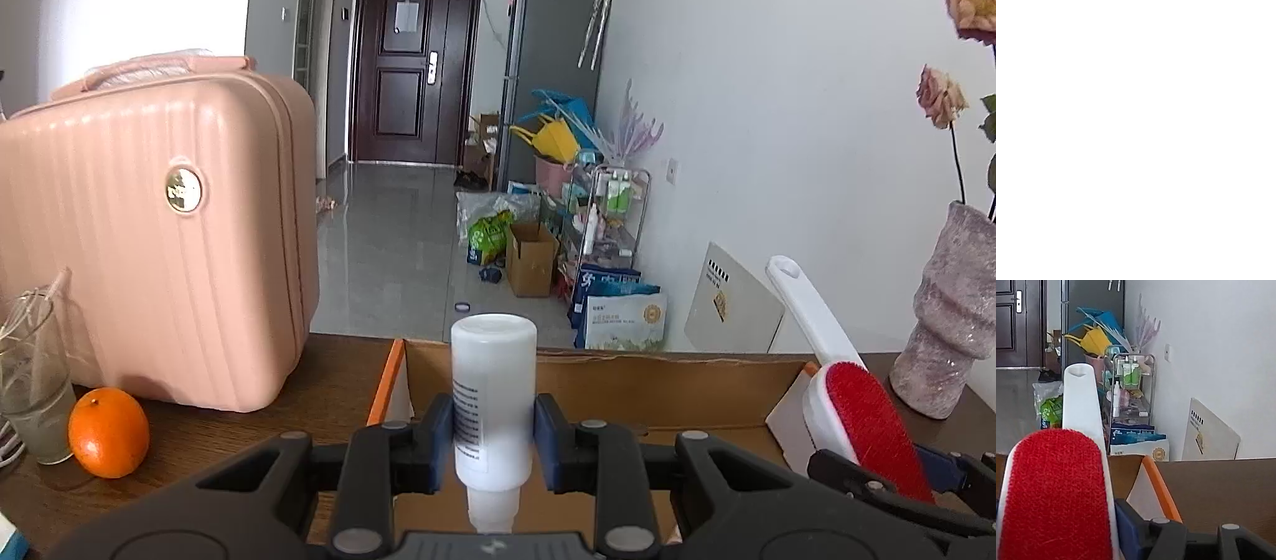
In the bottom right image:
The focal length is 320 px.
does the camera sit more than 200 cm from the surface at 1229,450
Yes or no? No
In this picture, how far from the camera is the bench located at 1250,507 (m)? 0.366
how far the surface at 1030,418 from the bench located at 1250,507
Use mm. 2485
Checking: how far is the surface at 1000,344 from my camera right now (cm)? 412.8
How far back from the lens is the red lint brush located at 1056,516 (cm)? 11.4
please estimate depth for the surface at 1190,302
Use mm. 1367
